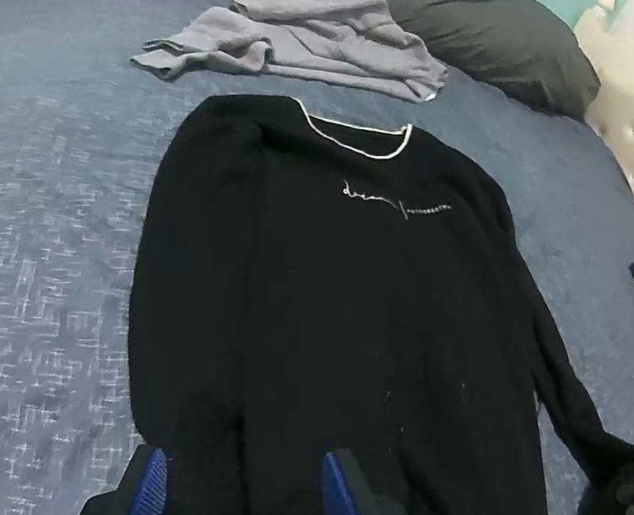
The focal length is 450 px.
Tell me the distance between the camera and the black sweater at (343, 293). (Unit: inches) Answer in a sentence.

Relative to the camera, the black sweater at (343, 293) sits at a depth of 13.2 inches.

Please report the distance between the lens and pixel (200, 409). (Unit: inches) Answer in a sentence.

The range from the camera to pixel (200, 409) is 9.7 inches.

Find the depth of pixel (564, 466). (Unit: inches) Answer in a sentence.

From the lens, pixel (564, 466) is about 14.9 inches away.

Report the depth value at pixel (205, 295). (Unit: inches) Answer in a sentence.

Measured from the camera, pixel (205, 295) is 11.8 inches away.

